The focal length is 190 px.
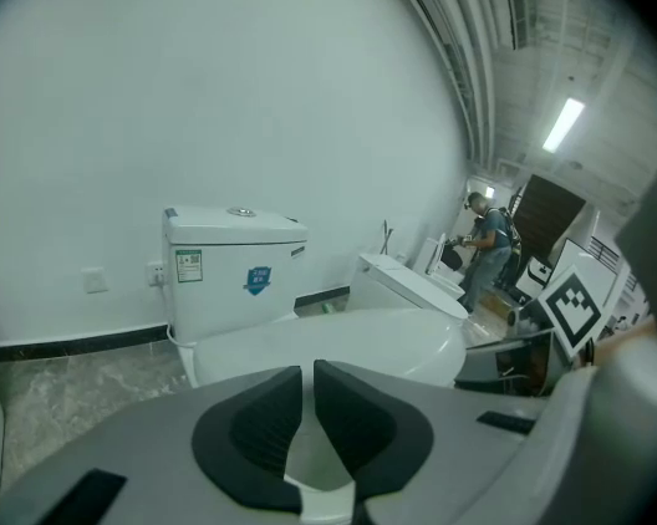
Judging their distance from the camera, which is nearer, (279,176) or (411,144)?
(279,176)

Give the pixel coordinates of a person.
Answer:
[483,238]

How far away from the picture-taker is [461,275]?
2.318 meters

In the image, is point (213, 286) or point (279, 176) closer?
point (213, 286)

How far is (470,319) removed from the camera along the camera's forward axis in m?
2.243

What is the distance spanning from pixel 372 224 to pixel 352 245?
10.35 inches

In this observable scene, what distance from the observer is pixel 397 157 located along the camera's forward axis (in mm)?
1385

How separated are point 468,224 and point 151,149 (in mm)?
5776

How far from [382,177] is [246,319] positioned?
135.9cm

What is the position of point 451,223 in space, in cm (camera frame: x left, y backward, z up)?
(-285.7, -405.0, 92.5)

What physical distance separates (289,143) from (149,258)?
72.2 centimetres

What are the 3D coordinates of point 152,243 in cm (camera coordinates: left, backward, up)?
(60.8, -49.1, 7.8)

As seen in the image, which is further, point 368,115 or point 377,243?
point 377,243

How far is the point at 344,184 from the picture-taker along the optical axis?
108.9cm

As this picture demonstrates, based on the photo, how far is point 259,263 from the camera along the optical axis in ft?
1.271

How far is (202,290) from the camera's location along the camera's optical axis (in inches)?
12.29

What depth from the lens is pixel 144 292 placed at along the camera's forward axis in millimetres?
519

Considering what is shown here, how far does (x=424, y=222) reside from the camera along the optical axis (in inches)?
97.91
